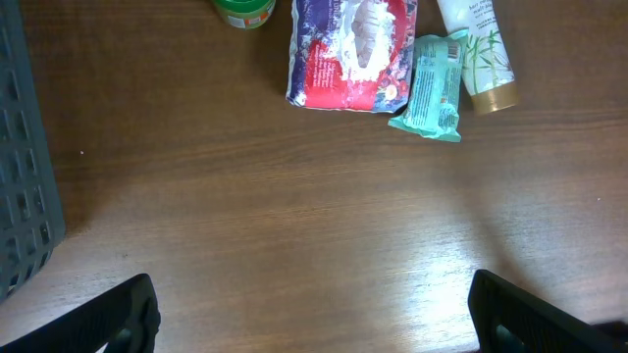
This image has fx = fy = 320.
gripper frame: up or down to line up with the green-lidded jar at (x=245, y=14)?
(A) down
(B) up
(B)
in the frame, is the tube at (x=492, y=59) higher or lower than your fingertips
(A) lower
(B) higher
(B)
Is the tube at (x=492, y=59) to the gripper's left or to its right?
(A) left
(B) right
(B)
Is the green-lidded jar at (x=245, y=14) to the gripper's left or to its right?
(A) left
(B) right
(A)
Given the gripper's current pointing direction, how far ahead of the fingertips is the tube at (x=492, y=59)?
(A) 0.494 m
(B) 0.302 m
(B)
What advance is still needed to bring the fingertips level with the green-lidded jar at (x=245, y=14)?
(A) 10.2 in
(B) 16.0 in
(A)
